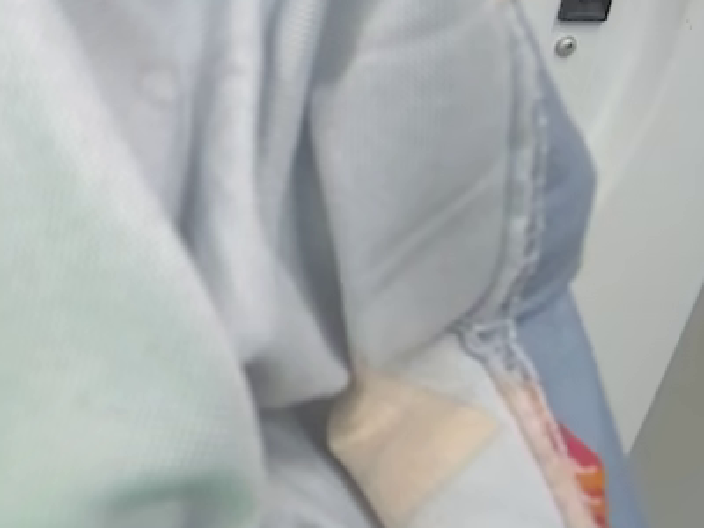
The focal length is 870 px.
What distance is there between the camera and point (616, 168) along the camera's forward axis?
0.414m

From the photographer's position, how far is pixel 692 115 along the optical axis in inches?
16.06

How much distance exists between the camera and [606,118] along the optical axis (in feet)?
1.348

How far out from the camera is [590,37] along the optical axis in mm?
391
